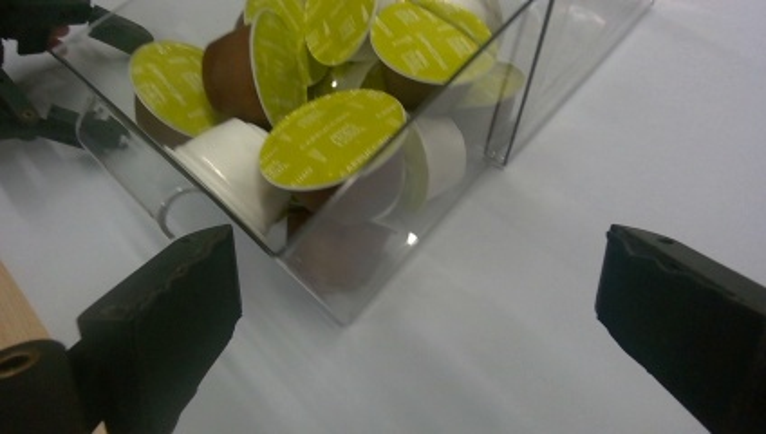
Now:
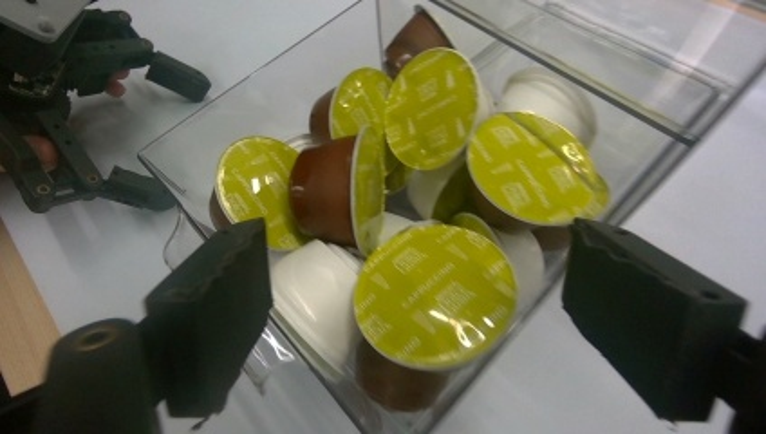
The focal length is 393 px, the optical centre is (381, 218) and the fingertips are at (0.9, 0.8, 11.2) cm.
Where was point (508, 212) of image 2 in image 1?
[407, 74]
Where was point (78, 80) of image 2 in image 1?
[13, 30]
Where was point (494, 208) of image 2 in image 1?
[396, 76]
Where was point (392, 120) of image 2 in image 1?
[310, 27]
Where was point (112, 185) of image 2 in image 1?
[51, 123]
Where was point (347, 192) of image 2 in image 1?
[248, 65]
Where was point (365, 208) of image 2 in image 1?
[273, 84]
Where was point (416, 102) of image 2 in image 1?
[328, 3]
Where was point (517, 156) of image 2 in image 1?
[417, 30]
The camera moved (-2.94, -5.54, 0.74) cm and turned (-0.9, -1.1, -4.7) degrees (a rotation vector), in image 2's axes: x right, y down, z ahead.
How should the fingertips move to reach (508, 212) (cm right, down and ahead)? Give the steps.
In image 1: (407, 74)
Lens distortion: small
Without the rotation = (407, 74) rotated by (0.9, 1.1, 4.7) degrees = (427, 70)
Shift in y = 70 − 212 = -142 px
Pixels from centre = 70 − 218 = -148 px
Depth = (focal length × move down − pixels from centre × move ahead) / shift = (393 × (-5.54) − (-148) × 0.74) / (-142) = (-2177.22 − (-109.52)) / (-142) = -2067.7 / (-142) = 14.6 cm
Right of the camera = (x − centre x) × depth / focal length = (508 − 381) × 14.6 / 393 = 4.7 cm
Down from the camera = (y − centre y) × depth / focal length = (212 − 218) × 14.6 / 393 = -0.2 cm
From the fingertips = (right, down, depth) − fingertips = (4.7, -0.2, 14.6) − (0.9, 0.8, 11.2) = (3.8, -1.0, 3.4) cm
Between the fingers? no
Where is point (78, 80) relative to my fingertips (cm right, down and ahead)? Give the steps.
In image 1: (13, 30)
Lens distortion: small
Without the rotation = (13, 30) rotated by (0.9, 1.1, 4.7) degrees = (41, -3)
Shift in y = -3 − 80 = -83 px
Pixels from centre = -3 − 218 = -221 px
Depth = (focal length × move down − pixels from centre × move ahead) / shift = (393 × (-5.54) − (-221) × 0.74) / (-83) = (-2177.22 − (-163.54)) / (-83) = -2013.68 / (-83) = 24.3 cm
Right of the camera ≈ -18.9 cm
Down from the camera ≈ -8.6 cm
From the fingertips = (right, down, depth) − fingertips = (-18.9, -8.6, 24.3) − (0.9, 0.8, 11.2) = (-19.8, -9.4, 13.1) cm
Between the fingers? no
